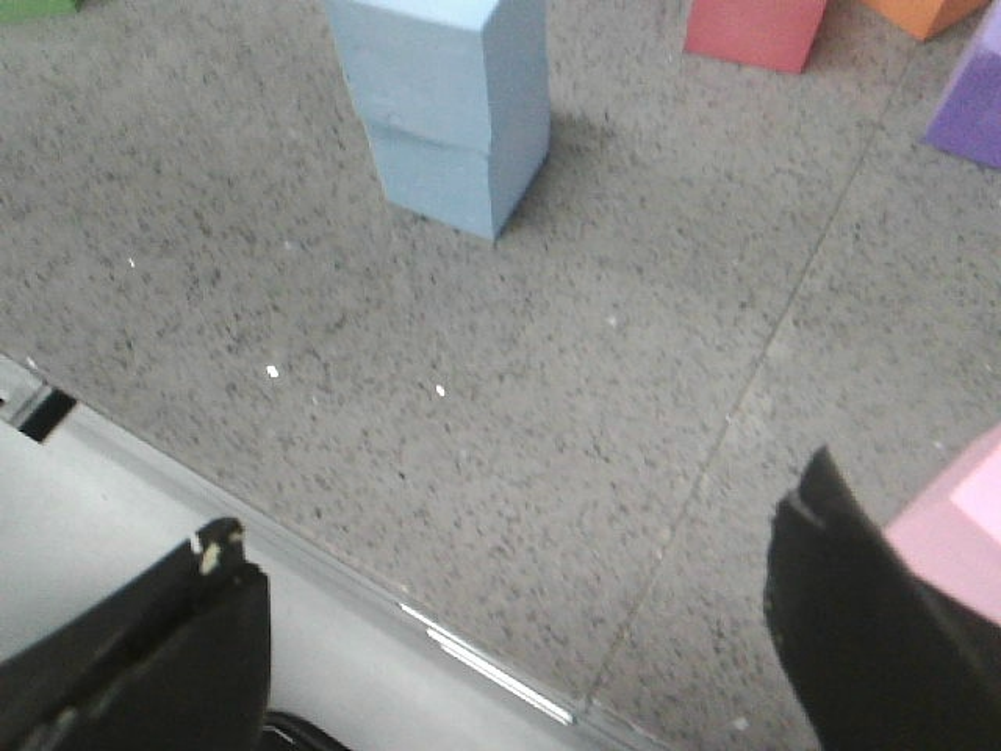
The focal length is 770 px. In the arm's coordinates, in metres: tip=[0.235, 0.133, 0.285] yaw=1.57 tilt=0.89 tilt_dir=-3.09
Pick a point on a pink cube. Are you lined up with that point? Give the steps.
Pink cube: pixel (947, 535)
Where the gripper would land if lowered straight down: (552, 707)
Offset right in the picture ≈ 0.126 m
Offset up in the picture ≈ 0.041 m
Picture right, in the arm's axes = (cos(yaw), sin(yaw)) = (cos(1.57), sin(1.57)) = (0.001, 1.000)
Picture up, in the arm's axes = (-sin(yaw), cos(yaw)) = (-1.000, 0.001)
Move = offset right * picture right + offset up * picture up = 0.126 * (0.001, 1.000) + 0.041 * (-1.000, 0.001) = (-0.041, 0.126) m
Goal = tip + move = (0.235, 0.133) + (-0.041, 0.126) = (0.194, 0.259) m
Length of the move = sqrt((-0.041)^2 + 0.126^2) = 0.133 m
Lined up (within 0.02 m)? 0.133 >= 0.02, so no
